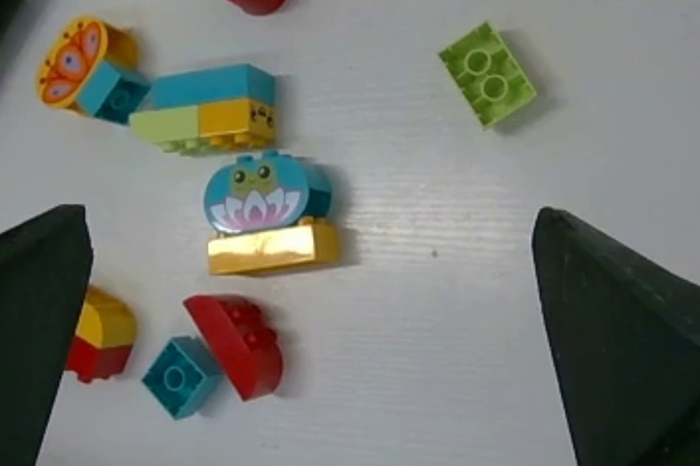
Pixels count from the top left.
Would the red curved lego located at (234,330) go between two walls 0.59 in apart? No.
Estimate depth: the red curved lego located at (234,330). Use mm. Around 405 mm.
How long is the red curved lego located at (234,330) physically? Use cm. Around 5.9 cm.
